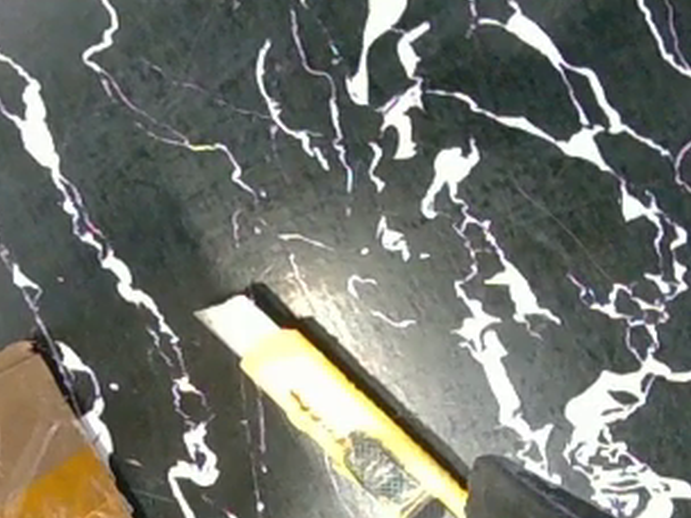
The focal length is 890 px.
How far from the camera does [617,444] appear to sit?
0.261m

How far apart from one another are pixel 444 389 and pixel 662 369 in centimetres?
6.0

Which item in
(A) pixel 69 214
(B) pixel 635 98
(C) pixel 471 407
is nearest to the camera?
(B) pixel 635 98

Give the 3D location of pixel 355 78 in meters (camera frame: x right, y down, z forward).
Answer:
(0.002, -0.050, 0.260)

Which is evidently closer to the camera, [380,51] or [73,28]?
[380,51]

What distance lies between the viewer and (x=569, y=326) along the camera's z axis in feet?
0.845

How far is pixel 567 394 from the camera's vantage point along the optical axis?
262mm

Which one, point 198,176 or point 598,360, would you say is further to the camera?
point 198,176

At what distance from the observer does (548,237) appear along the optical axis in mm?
254

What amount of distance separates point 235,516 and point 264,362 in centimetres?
6.5

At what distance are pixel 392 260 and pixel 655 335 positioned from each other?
2.92 inches

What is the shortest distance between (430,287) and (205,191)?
0.076 m

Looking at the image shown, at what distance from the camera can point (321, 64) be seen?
262 millimetres

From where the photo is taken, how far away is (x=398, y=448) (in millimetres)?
270

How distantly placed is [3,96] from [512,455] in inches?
7.92

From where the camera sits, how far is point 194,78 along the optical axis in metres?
0.273

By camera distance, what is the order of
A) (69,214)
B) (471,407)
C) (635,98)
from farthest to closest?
(69,214), (471,407), (635,98)

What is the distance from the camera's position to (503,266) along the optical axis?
10.20 inches

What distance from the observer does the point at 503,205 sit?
25.6 cm

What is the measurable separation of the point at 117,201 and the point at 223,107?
0.049 metres

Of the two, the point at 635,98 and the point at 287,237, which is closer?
the point at 635,98

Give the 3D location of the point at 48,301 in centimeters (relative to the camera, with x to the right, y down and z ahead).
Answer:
(-10.5, 1.5, 30.6)

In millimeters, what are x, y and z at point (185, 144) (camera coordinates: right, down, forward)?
(-50, -36, 279)
